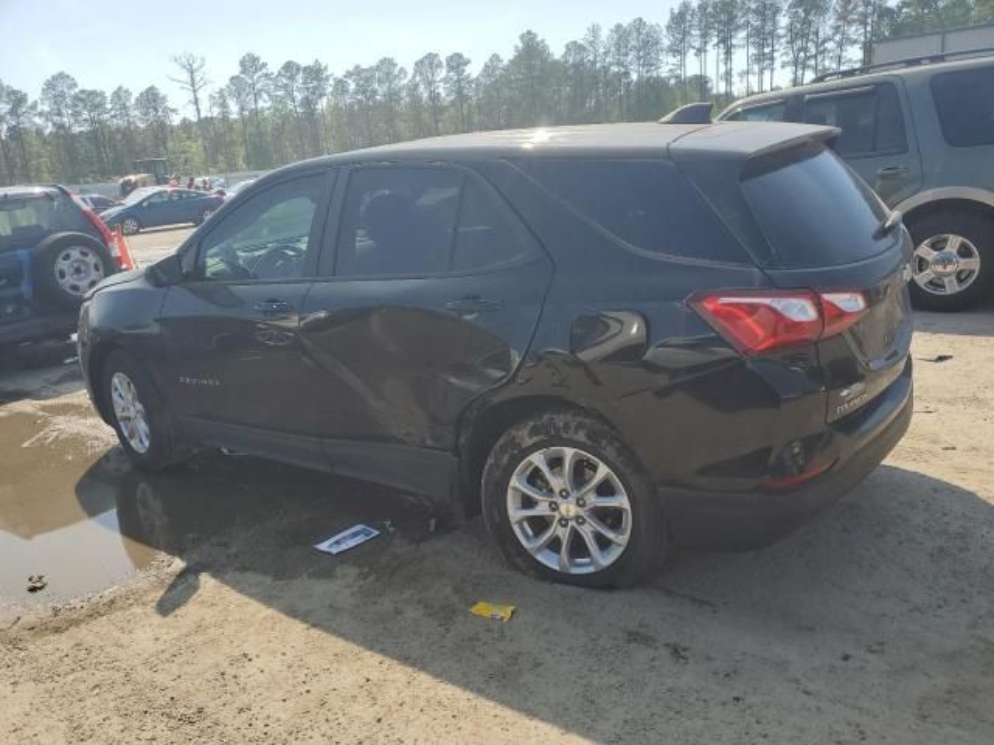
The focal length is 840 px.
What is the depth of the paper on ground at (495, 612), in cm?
326.4
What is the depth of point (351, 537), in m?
4.014
